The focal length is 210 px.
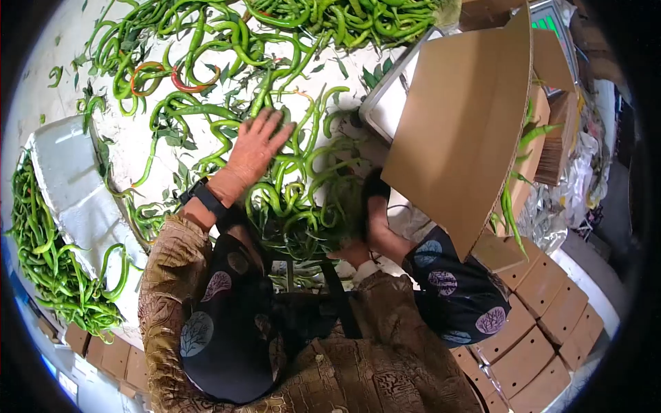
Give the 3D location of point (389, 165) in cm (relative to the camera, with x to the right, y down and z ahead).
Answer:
(14.3, -6.3, 43.7)

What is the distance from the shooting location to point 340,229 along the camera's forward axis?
0.583 meters

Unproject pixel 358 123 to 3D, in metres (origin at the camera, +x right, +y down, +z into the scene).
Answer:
(0.088, -0.176, 0.502)

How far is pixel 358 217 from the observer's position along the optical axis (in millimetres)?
582

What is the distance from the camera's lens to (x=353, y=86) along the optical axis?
46.1 centimetres

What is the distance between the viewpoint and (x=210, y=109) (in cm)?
38.4

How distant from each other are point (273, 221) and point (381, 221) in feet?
0.962

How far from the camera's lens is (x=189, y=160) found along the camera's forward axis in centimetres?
43.7

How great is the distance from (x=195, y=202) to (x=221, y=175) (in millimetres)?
70

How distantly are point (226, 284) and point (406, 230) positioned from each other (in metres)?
0.609

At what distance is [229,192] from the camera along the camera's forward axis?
32.5cm

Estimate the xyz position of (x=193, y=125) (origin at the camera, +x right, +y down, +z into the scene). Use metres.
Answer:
(-0.311, -0.167, 0.421)

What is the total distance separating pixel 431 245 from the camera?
42.0cm

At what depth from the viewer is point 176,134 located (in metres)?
0.402

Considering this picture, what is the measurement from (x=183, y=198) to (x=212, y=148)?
169 mm

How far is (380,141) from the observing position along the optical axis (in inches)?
21.63
